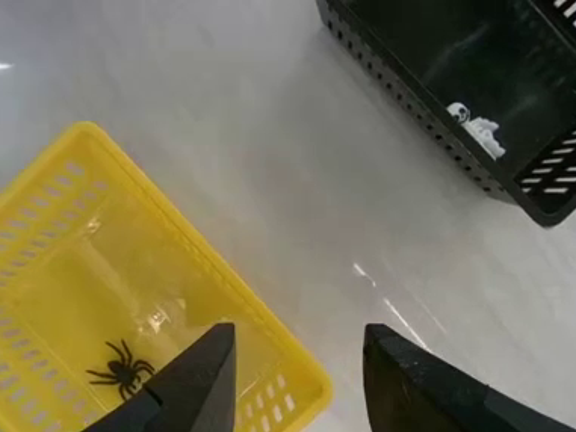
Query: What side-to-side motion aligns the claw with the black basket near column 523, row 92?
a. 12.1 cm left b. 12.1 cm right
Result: b
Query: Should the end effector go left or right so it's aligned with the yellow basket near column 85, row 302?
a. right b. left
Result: b
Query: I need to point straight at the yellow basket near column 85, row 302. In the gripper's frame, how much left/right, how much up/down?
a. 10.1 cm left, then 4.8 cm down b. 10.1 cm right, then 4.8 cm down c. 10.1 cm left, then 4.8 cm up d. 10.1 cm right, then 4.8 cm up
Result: a
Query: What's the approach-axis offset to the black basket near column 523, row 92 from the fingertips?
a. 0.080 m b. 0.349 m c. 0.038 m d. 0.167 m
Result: d
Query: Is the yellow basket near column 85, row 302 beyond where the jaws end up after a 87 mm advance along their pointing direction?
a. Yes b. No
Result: a
